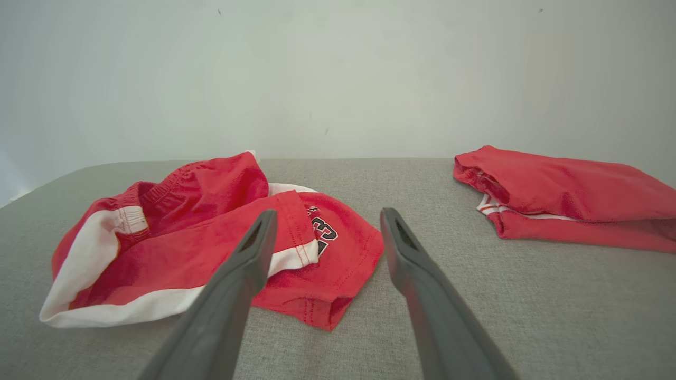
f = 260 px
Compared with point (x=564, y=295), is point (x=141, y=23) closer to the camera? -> No.
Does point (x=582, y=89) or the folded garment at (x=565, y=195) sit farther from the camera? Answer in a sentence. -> Point (x=582, y=89) is further.
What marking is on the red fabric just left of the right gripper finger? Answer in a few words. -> Dark lettering with white outlines
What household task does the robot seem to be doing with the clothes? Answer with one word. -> Folding
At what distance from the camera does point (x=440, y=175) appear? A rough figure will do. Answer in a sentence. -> I'd say 0.35 m.
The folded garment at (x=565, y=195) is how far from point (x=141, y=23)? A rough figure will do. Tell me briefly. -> Roughly 0.78 m.
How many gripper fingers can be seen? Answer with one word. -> Two
